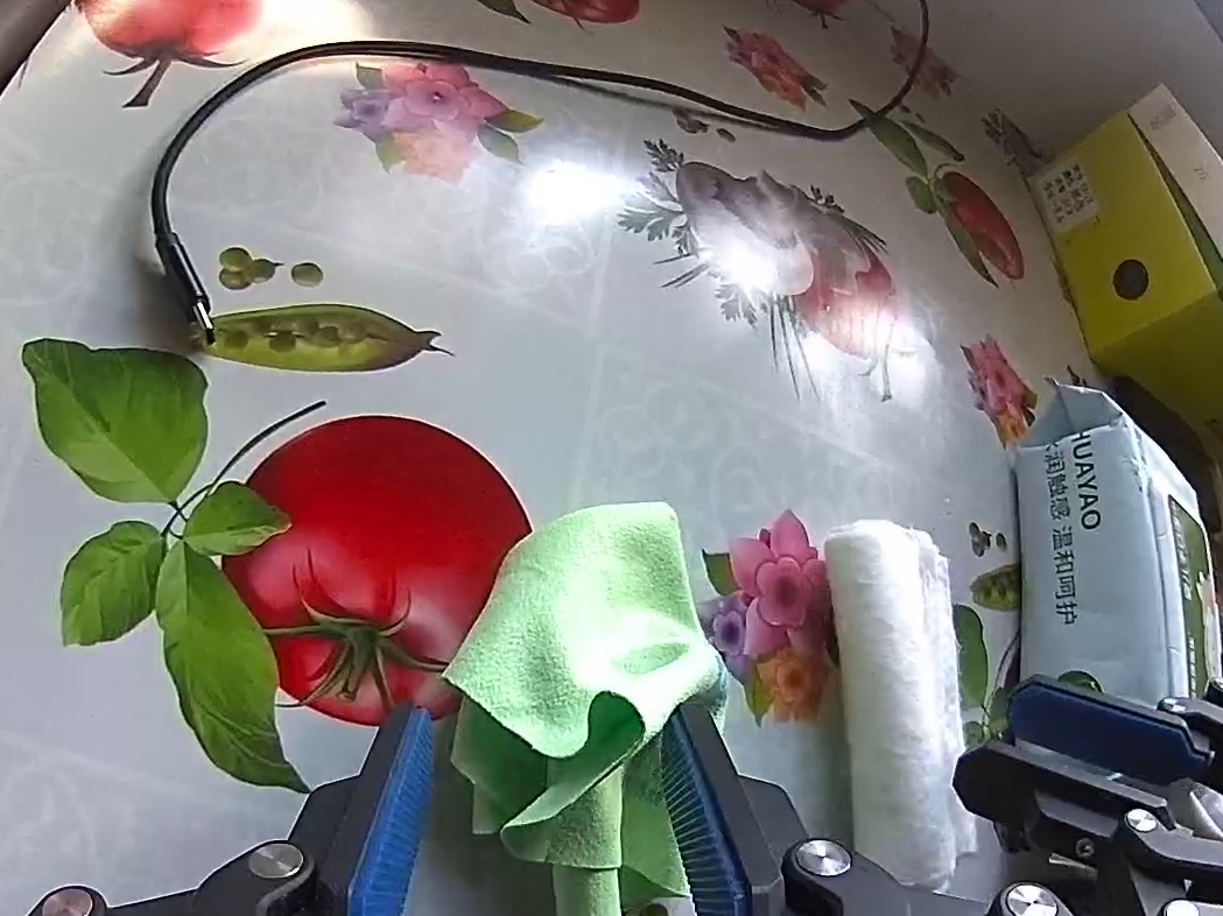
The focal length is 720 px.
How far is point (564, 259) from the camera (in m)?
0.186
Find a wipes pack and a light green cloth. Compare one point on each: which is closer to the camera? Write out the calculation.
Wipes pack: pixel (1112, 534), depth ≈ 18.8 cm
Light green cloth: pixel (588, 645), depth ≈ 13.4 cm
Comparison: 13.4 < 18.8
Answer: light green cloth
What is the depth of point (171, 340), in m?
0.142
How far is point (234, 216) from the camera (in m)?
0.153
